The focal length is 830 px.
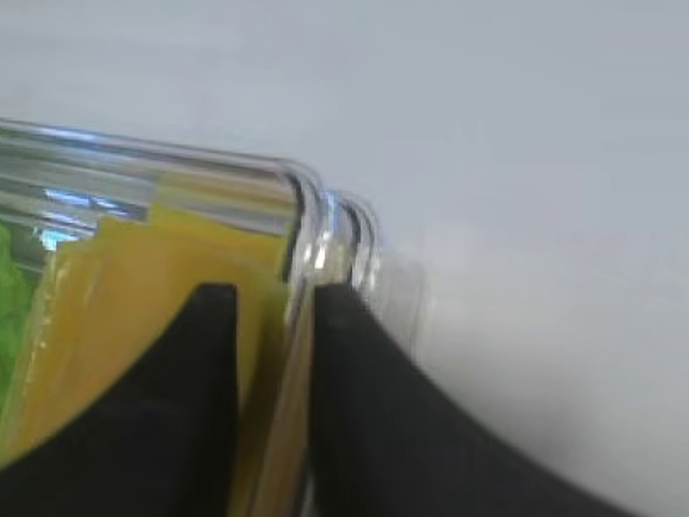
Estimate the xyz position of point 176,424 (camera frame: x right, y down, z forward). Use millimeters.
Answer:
(-16, 16, 79)

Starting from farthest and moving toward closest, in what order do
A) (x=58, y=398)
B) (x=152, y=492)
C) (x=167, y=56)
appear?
1. (x=167, y=56)
2. (x=58, y=398)
3. (x=152, y=492)

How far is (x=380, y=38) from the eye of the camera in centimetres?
21.2

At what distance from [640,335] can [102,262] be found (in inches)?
4.62

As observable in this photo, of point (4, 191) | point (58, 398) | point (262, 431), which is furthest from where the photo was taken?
point (4, 191)

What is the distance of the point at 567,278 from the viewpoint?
0.605 feet

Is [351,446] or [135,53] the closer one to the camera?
[351,446]

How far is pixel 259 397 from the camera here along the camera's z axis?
13.4cm

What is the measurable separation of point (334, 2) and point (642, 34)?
0.078 m

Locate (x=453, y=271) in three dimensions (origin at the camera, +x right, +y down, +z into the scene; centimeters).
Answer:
(2.5, 0.3, 19.5)

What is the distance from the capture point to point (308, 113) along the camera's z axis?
21.7 centimetres

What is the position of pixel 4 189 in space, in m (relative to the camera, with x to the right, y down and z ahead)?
(-0.089, -0.018, 0.211)

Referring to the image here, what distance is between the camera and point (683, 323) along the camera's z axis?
0.573 feet

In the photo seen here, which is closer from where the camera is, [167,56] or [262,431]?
[262,431]

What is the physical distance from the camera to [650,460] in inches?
6.83

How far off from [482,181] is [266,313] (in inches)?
3.14

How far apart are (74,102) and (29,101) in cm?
1.9

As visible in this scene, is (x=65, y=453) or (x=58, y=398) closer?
(x=65, y=453)

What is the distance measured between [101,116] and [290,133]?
66 mm

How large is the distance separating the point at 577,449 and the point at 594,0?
9.9 cm

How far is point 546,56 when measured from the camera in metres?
0.194

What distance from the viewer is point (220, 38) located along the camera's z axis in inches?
9.16

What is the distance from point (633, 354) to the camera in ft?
0.582
